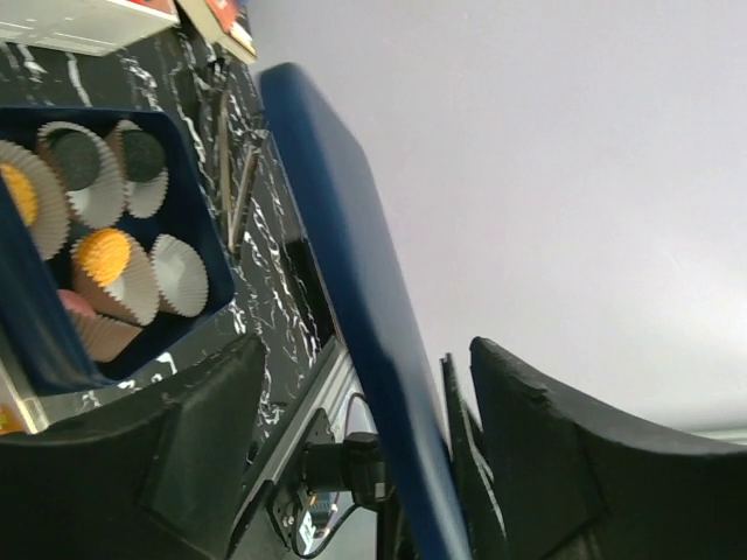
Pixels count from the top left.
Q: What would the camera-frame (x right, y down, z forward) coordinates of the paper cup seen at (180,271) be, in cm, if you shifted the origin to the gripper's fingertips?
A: (-18.8, -3.2, 29.3)
